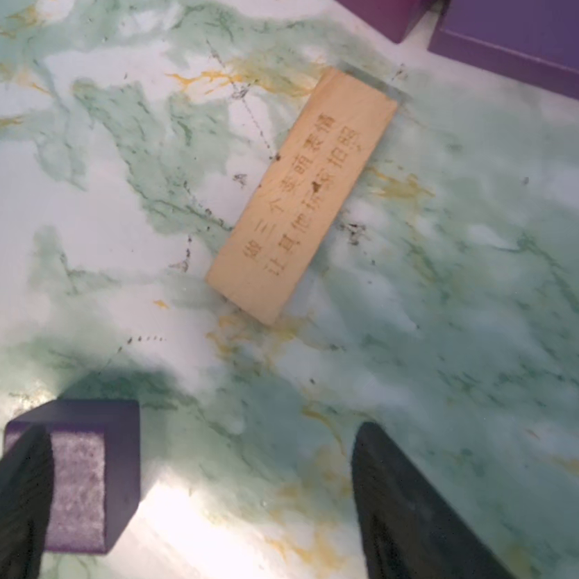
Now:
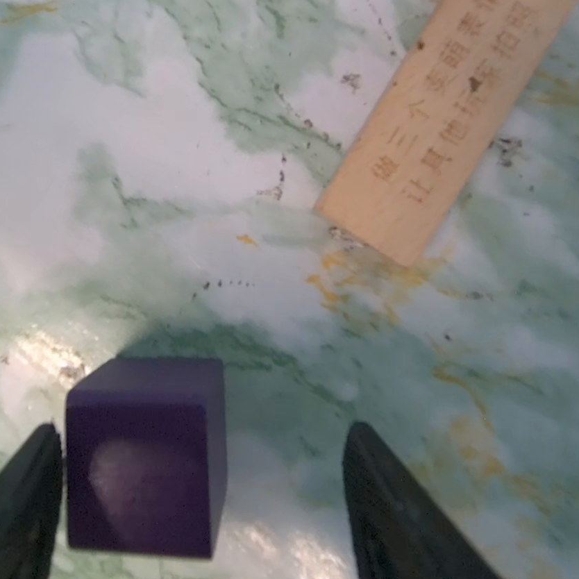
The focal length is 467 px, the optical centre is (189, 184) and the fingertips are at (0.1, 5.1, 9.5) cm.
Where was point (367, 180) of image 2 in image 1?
[240, 259]
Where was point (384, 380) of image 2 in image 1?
[264, 416]
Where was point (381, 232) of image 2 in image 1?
[249, 299]
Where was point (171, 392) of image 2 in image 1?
[101, 425]
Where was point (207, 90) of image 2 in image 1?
[133, 186]
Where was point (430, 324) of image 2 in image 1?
[298, 370]
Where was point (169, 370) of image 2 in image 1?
[100, 408]
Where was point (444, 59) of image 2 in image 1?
[294, 168]
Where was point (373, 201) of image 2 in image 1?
[244, 275]
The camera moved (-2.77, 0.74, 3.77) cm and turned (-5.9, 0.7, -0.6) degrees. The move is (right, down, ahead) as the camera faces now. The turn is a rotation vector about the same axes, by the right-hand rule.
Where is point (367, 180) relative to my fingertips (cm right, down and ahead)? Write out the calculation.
Same point in image 1: (240, 259)
Lens distortion: small
Without the rotation = (240, 259) rotated by (5.9, -0.7, 0.6) degrees = (233, 211)
Parallax in x = 233 - 367 = -134 px
Pixels from centre = 233 - 189 = 44 px
Depth = (focal length * move right - pixels from centre * move ahead) / parallax = (467 * (-2.77) - 44 * 3.77) / (-134) = (-1293.59 - 165.88) / (-134) = -1459.47 / (-134) = 10.9 cm
Right of the camera = (x - centre x) * depth / focal length = (367 - 189) * 10.9 / 467 = 4.2 cm
Down from the camera = (y - centre y) * depth / focal length = (180 - 184) * 10.9 / 467 = -0.1 cm
Offset = (right, down, depth) - fingertips = (4.2, -0.1, 10.9) - (0.1, 5.1, 9.5) = (4.1, -5.2, 1.4) cm
Between the fingers? no
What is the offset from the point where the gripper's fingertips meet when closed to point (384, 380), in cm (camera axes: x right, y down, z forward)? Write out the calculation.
Same point in image 1: (264, 416)
Lens distortion: small
Without the rotation = (264, 416) rotated by (5.9, -0.7, 0.6) degrees = (253, 359)
Parallax in x = 253 - 384 = -131 px
Pixels from centre = 253 - 189 = 64 px
Depth = (focal length * move right - pixels from centre * move ahead) / parallax = (467 * (-2.77) - 64 * 3.77) / (-131) = (-1293.59 - 241.28) / (-131) = -1534.87 / (-131) = 11.7 cm
Right of the camera: about 4.9 cm
Down from the camera: about 4.6 cm
Offset = (right, down, depth) - fingertips = (4.9, 4.6, 11.7) - (0.1, 5.1, 9.5) = (4.8, -0.5, 2.2) cm
Between the fingers? no
